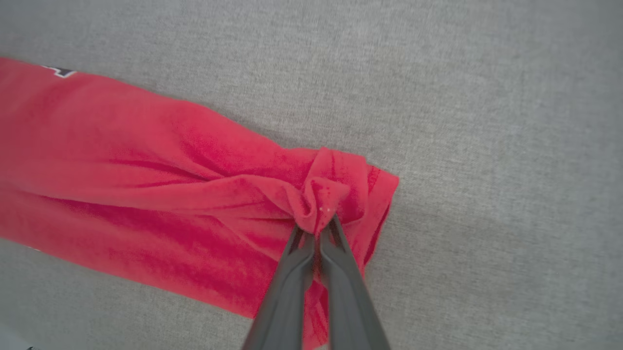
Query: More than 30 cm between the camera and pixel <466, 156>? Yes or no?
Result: No
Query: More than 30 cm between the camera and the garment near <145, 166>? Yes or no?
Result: No
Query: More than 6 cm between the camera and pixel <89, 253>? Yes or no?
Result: Yes
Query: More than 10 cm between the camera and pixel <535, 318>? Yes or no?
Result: Yes
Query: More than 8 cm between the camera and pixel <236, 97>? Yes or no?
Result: Yes
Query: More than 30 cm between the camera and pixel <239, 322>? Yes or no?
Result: No
